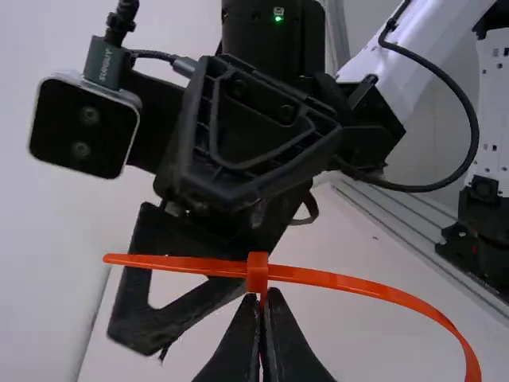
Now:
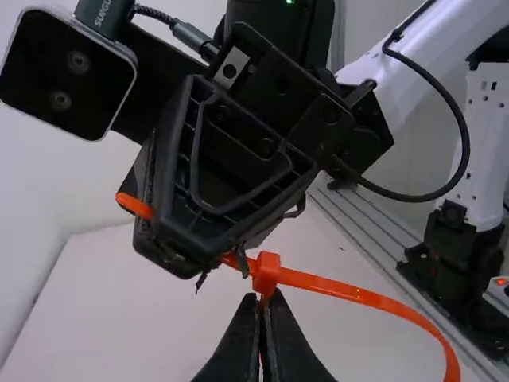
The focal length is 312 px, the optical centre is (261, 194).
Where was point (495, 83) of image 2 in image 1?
[506, 48]
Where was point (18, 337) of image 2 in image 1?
[85, 355]
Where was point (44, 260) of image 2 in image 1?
[96, 283]
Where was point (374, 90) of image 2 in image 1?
[376, 84]
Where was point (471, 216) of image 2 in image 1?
[504, 189]
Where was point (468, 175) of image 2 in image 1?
[494, 147]
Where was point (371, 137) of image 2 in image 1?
[381, 130]
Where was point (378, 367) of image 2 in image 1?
[429, 353]
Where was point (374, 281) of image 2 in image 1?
[414, 266]
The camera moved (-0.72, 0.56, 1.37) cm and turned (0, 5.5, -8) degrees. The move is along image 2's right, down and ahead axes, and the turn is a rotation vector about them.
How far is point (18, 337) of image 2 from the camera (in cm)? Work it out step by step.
Match in image 1: (85, 355)
Lens distortion: small
Corrected for the turn = (85, 355) rotated by (0, -5.5, 8) degrees = (20, 336)
Parallax in x = 20 - 18 = 2 px, too small to triangulate
Depth by eye: about 54.8 cm
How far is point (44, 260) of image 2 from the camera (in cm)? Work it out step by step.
Match in image 1: (96, 283)
Lens distortion: small
Corrected for the turn = (96, 283) rotated by (0, -5.5, 8) degrees = (44, 261)
Parallax in y = 261 - 260 = 1 px, too small to triangulate
Depth by eye: about 71.9 cm
